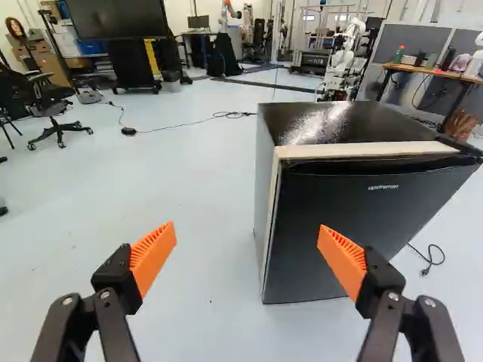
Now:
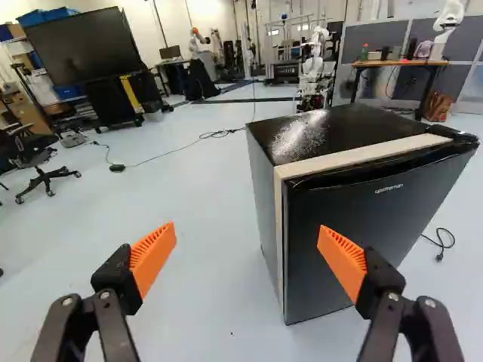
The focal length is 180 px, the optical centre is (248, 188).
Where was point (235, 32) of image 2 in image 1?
[269, 10]
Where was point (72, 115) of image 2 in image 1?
[92, 71]
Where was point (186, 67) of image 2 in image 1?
[212, 40]
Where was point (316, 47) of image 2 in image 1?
[350, 39]
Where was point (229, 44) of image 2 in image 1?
[261, 22]
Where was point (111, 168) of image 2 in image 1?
[123, 130]
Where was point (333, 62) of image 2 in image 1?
[365, 60]
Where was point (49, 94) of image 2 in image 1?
[72, 47]
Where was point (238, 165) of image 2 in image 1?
[247, 149]
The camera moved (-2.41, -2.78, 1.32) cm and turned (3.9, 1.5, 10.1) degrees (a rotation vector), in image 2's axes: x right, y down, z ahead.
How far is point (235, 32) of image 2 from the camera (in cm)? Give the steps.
Same point in image 1: (269, 10)
Lens distortion: too large to triangulate
Depth ~ 638.8 cm
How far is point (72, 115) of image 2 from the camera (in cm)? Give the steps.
Same point in image 1: (92, 71)
Lens distortion: too large to triangulate
Depth ~ 400.6 cm
